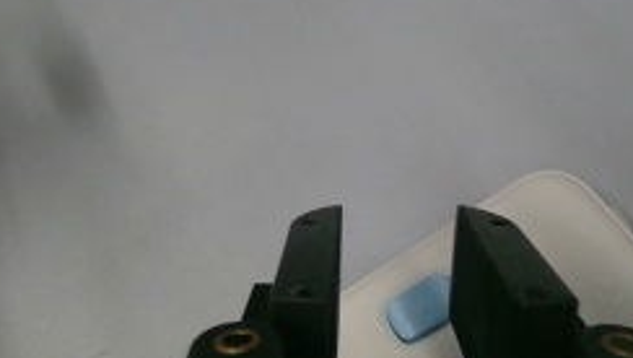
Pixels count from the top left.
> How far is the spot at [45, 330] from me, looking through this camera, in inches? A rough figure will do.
Depth: 8 in.
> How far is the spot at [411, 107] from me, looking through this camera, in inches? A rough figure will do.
Depth: 8 in.
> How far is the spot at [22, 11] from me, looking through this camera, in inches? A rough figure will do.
Depth: 12 in.
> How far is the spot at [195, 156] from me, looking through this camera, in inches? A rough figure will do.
Depth: 9 in.
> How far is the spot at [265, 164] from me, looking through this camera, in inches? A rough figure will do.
Depth: 8 in.
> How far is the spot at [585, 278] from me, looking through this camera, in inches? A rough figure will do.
Depth: 5 in.
